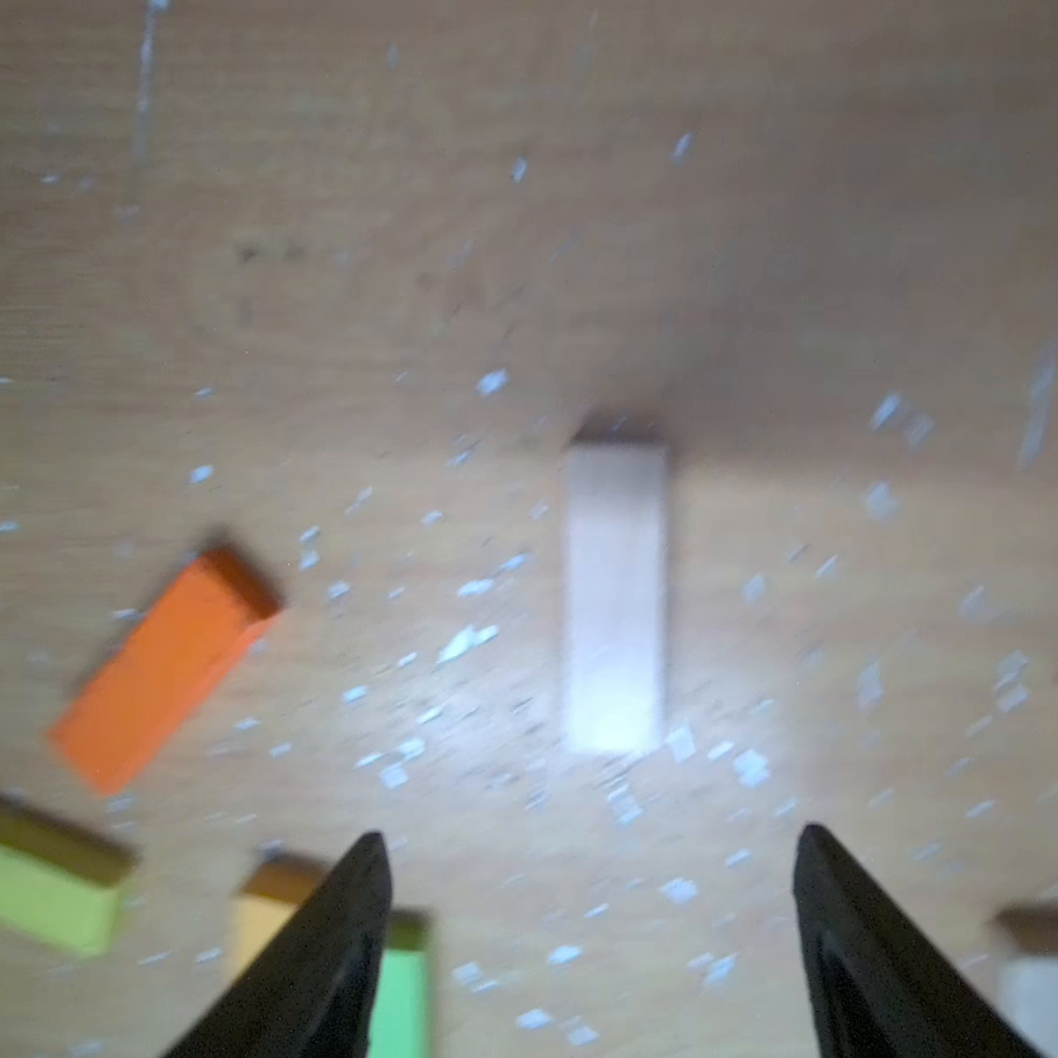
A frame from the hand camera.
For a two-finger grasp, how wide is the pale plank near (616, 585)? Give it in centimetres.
about 3.3 centimeters
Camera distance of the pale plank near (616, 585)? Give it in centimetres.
about 18.3 centimeters
